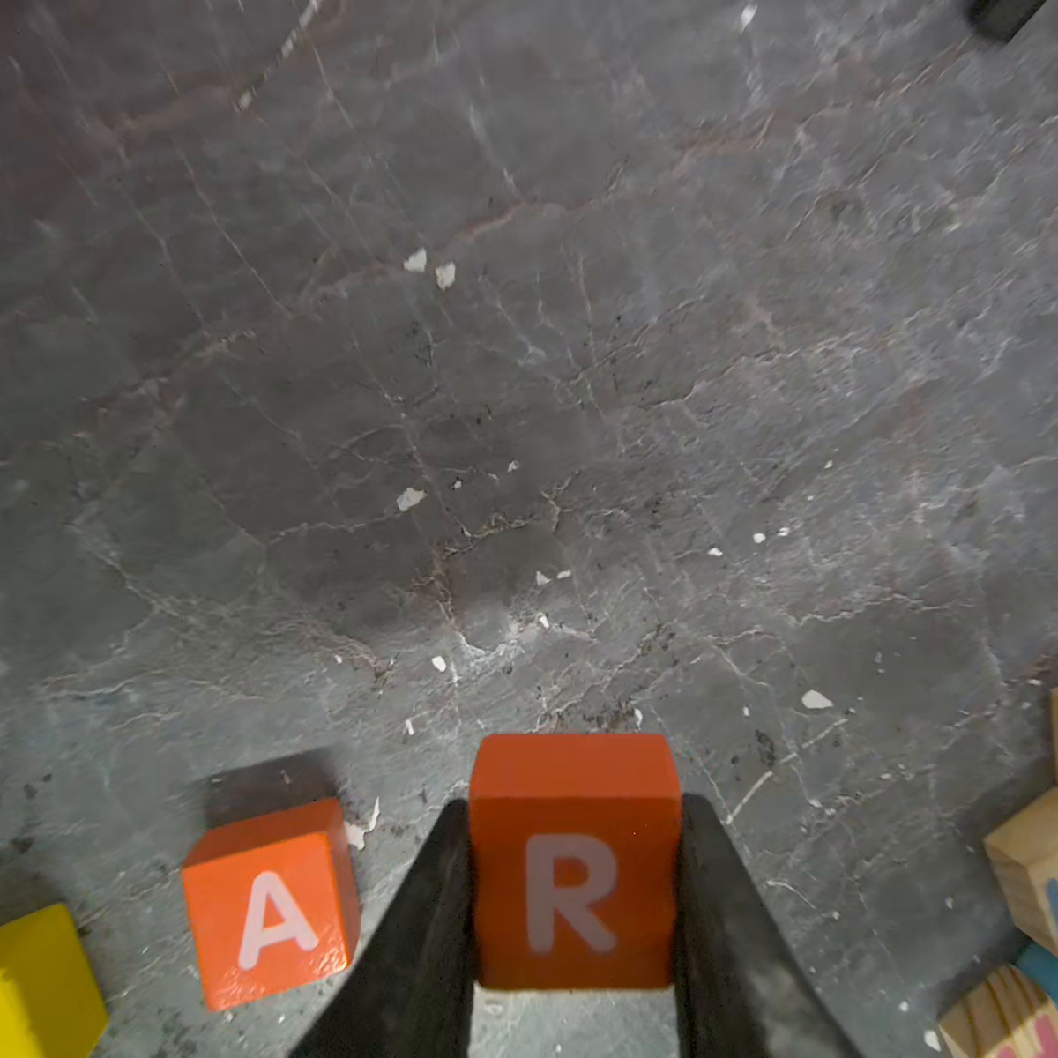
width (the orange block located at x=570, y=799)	2.8 cm
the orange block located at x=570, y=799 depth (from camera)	8.1 cm
